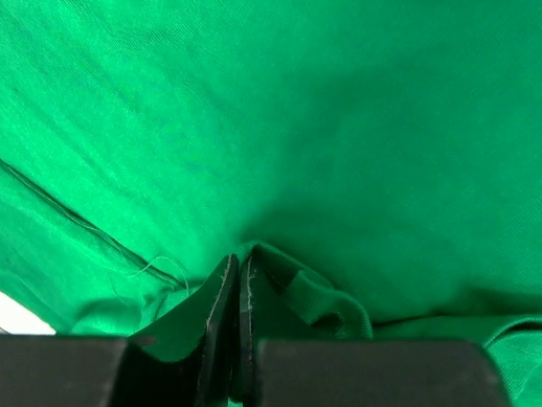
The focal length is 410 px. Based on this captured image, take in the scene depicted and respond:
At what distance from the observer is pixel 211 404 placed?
0.083 m

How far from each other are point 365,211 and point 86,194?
0.123m

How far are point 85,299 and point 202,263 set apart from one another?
0.105m

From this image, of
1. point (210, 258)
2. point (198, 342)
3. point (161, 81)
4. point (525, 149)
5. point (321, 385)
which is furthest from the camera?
point (210, 258)

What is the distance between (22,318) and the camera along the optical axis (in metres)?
0.297

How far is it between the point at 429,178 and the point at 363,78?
3.3 cm

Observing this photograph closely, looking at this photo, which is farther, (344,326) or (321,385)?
(344,326)

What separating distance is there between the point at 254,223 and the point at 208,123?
0.039 metres

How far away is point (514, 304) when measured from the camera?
0.124m

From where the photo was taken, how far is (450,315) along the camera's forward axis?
0.135 metres

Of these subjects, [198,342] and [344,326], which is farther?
[344,326]

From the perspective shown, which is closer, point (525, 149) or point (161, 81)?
point (525, 149)

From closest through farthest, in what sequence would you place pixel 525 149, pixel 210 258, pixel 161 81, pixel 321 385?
1. pixel 321 385
2. pixel 525 149
3. pixel 161 81
4. pixel 210 258

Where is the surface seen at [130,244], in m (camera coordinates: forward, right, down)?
(0.188, -0.065, 0.019)

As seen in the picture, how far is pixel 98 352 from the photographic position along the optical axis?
0.119ft

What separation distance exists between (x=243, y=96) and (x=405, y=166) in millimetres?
51

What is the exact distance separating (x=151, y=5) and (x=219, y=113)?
1.41 inches

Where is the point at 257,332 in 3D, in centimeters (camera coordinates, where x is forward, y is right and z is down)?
(8.0, -0.3, 2.5)

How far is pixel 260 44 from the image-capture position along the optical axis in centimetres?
11.2

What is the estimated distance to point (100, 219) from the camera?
0.186 m

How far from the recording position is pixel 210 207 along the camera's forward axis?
154mm

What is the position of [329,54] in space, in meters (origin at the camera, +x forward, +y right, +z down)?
(0.106, 0.015, -0.038)

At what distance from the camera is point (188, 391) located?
0.066 m
